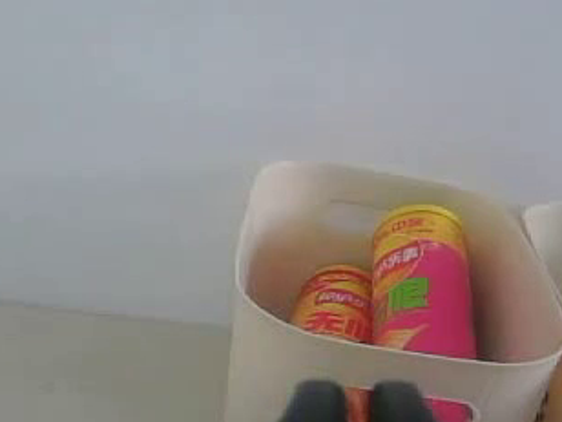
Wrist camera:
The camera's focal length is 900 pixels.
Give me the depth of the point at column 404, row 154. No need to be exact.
632 mm

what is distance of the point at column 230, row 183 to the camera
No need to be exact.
646 mm

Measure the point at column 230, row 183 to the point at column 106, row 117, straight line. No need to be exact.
94 mm

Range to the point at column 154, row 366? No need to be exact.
635 mm

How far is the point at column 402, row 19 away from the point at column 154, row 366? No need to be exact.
291 mm

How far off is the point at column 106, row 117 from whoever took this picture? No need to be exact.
631 mm

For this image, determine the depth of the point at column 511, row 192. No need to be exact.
641 mm

